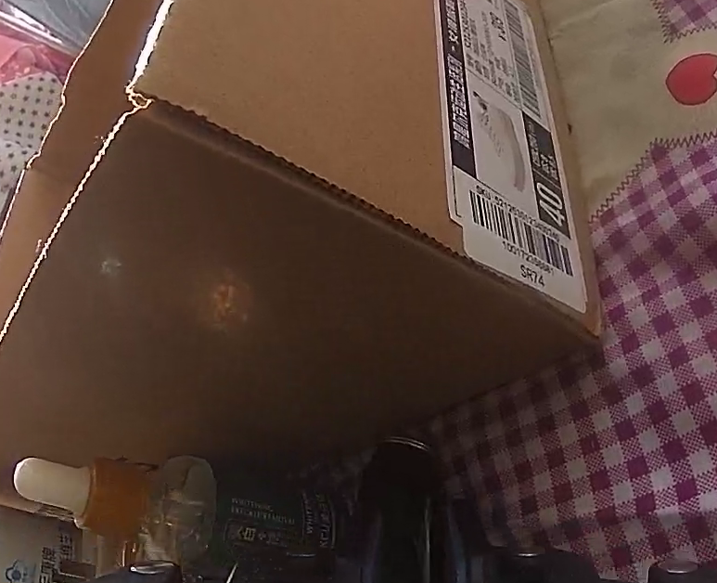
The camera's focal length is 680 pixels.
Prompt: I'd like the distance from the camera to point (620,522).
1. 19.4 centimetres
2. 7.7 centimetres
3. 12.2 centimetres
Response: 3

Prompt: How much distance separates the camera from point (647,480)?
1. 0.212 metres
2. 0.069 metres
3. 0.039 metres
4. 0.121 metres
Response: 4

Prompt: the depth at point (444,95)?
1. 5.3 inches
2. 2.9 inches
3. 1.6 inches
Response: 1

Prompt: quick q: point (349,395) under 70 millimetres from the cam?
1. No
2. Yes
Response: 1

